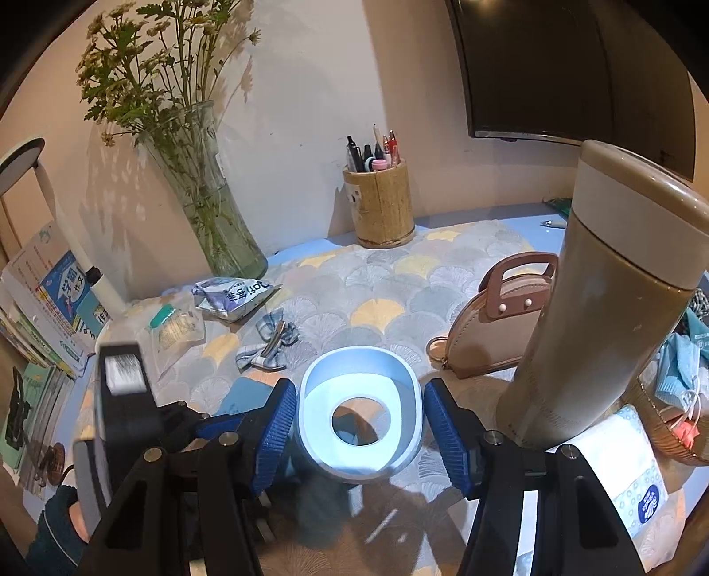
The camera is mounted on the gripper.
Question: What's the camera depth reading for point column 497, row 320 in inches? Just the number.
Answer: 7.2

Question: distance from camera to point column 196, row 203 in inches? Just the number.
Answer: 12.7

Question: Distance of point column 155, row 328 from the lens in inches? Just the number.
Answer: 12.6

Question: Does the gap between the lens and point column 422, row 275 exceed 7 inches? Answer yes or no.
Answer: yes

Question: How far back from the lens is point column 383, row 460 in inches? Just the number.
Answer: 4.7

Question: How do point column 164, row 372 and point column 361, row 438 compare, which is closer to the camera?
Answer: point column 361, row 438

